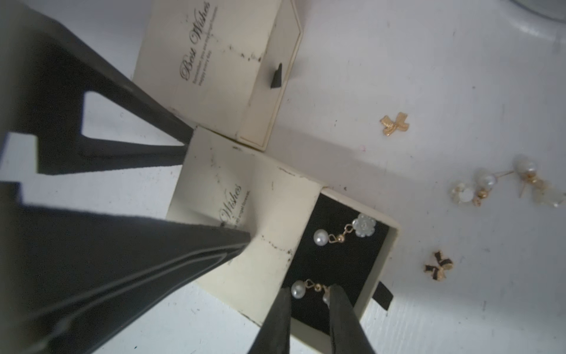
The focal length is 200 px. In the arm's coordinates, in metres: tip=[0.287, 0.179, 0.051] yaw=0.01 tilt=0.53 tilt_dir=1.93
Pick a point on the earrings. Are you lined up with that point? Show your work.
Earrings: at (320, 237)
Going straight down, the gripper lands at: (309, 266)
Offset right in the picture ≈ 0.007 m
Offset up in the picture ≈ 0.019 m
Picture right, in the arm's axes = (cos(yaw), sin(yaw)) = (cos(0.01), sin(0.01)) = (1.000, 0.010)
Picture up, in the arm's axes = (-sin(yaw), cos(yaw)) = (-0.010, 1.000)
Move = offset right * picture right + offset up * picture up = 0.007 * (1.000, 0.010) + 0.019 * (-0.010, 1.000) = (0.007, 0.019) m
Target = tip + move = (0.287, 0.179) + (0.007, 0.019) = (0.294, 0.198) m
Length of the move = sqrt(0.007^2 + 0.019^2) = 0.02025 m
Lined up (within 0.02 m)? 0.02025 >= 0.02, so no
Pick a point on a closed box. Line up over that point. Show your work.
Closed box: at (214, 61)
Going straight down, the gripper lands at: (309, 266)
Offset right in the picture ≈ -0.050 m
Offset up in the picture ≈ 0.114 m
Picture right, in the arm's axes = (cos(yaw), sin(yaw)) = (cos(0.01), sin(0.01)) = (1.000, 0.010)
Picture up, in the arm's axes = (-sin(yaw), cos(yaw)) = (-0.010, 1.000)
Move = offset right * picture right + offset up * picture up = -0.050 * (1.000, 0.010) + 0.114 * (-0.010, 1.000) = (-0.051, 0.114) m
Target = tip + move = (0.287, 0.179) + (-0.051, 0.114) = (0.236, 0.293) m
Length of the move = sqrt((-0.051)^2 + 0.114^2) = 0.125 m
Lined up before the move (within 0.02 m)? 0.125 >= 0.02, so no
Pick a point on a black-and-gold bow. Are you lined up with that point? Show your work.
Black-and-gold bow: at (442, 267)
Going straight down, the gripper lands at: (309, 266)
Offset right in the picture ≈ 0.079 m
Offset up in the picture ≈ 0.004 m
Picture right, in the arm's axes = (cos(yaw), sin(yaw)) = (cos(0.01), sin(0.01)) = (1.000, 0.010)
Picture up, in the arm's axes = (-sin(yaw), cos(yaw)) = (-0.010, 1.000)
Move = offset right * picture right + offset up * picture up = 0.079 * (1.000, 0.010) + 0.004 * (-0.010, 1.000) = (0.079, 0.005) m
Target = tip + move = (0.287, 0.179) + (0.079, 0.005) = (0.366, 0.184) m
Length of the move = sqrt(0.079^2 + 0.005^2) = 0.079 m
Lined up (within 0.02 m)? 0.079 >= 0.02, so no
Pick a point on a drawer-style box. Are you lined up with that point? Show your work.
Drawer-style box: at (245, 189)
Going straight down, the gripper lands at: (309, 266)
Offset right in the picture ≈ -0.031 m
Offset up in the picture ≈ 0.047 m
Picture right, in the arm's axes = (cos(yaw), sin(yaw)) = (cos(0.01), sin(0.01)) = (1.000, 0.010)
Picture up, in the arm's axes = (-sin(yaw), cos(yaw)) = (-0.010, 1.000)
Move = offset right * picture right + offset up * picture up = -0.031 * (1.000, 0.010) + 0.047 * (-0.010, 1.000) = (-0.031, 0.047) m
Target = tip + move = (0.287, 0.179) + (-0.031, 0.047) = (0.256, 0.226) m
Length of the move = sqrt((-0.031)^2 + 0.047^2) = 0.056 m
Lined up (within 0.02 m)? 0.056 >= 0.02, so no
